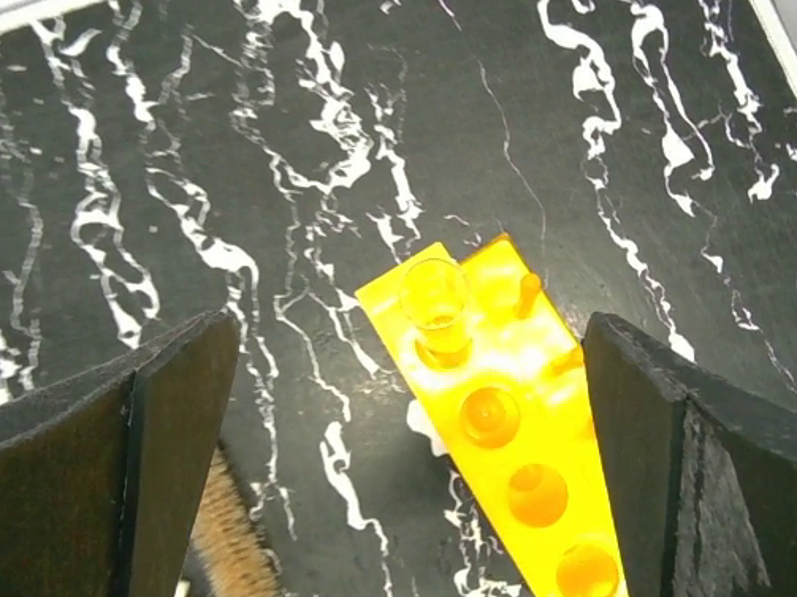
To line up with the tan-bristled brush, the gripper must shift left.
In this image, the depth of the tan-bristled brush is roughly 31.2 centimetres.
